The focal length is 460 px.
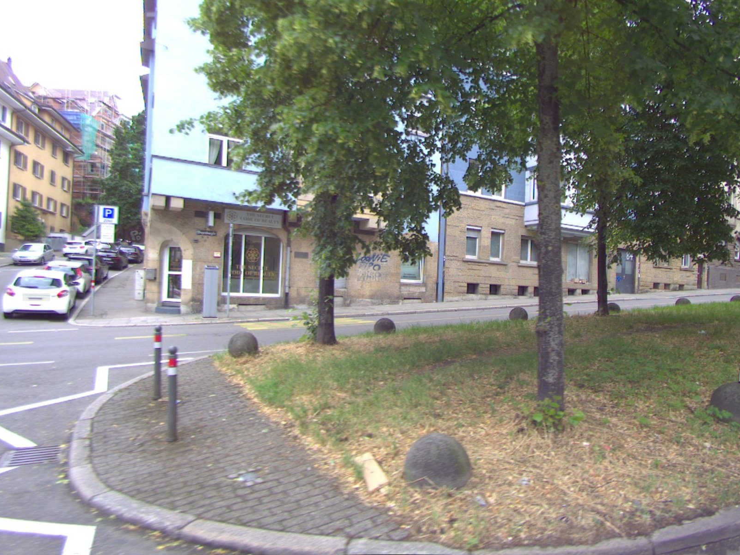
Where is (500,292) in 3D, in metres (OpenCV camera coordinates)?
(6.90, 0.80, 23.69)

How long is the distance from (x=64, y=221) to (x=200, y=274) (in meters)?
55.5

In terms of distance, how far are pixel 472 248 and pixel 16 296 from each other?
18.3 m

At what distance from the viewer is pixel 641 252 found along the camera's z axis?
26.0 feet

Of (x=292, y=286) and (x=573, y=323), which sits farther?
(x=292, y=286)

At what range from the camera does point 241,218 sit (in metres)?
17.5

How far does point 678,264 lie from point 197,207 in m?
32.1

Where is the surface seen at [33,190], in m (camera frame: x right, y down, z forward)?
(-35.90, -8.93, 51.34)

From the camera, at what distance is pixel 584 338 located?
8255mm

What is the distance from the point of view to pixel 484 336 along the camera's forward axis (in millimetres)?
8236

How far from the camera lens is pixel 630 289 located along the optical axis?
29.0 metres

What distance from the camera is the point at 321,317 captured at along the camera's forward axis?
801 centimetres

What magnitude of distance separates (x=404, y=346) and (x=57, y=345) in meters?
7.71

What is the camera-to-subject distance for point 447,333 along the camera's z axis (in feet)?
29.6

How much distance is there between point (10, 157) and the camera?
152 feet

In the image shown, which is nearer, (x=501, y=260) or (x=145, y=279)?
(x=145, y=279)

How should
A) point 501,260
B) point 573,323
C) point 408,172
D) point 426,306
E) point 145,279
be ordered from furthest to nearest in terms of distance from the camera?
1. point 501,260
2. point 426,306
3. point 145,279
4. point 573,323
5. point 408,172

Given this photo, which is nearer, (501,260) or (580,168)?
(580,168)

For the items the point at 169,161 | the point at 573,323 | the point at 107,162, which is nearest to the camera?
the point at 573,323

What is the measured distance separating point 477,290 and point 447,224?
369 cm

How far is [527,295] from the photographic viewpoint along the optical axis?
24071mm

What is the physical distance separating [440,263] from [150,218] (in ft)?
40.5

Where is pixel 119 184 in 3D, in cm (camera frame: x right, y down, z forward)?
(-2775, -991, 5252)
